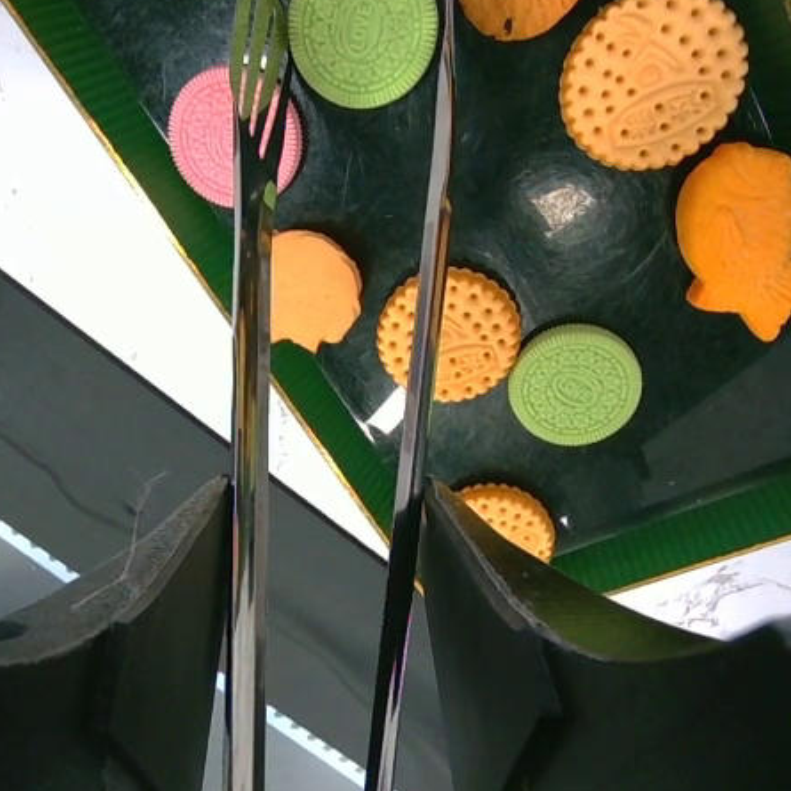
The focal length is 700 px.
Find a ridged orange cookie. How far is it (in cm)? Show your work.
Location: (653, 71)
Edge pixels: (596, 19), (713, 136)
Apparent size = sqrt((713 - 596)**2 + (136 - 19)**2) = 165 px
Physical size ~ 4.6 cm
Depth = focal length * physical size / apparent size = 700 * 4.6 / 165 = 19.5 cm
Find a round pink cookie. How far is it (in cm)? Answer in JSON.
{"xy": [199, 132], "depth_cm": 22.7}
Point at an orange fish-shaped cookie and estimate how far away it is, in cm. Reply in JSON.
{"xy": [745, 212], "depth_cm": 19.5}
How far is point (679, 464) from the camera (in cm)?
25.4
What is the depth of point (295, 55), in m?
0.210
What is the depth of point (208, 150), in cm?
22.8
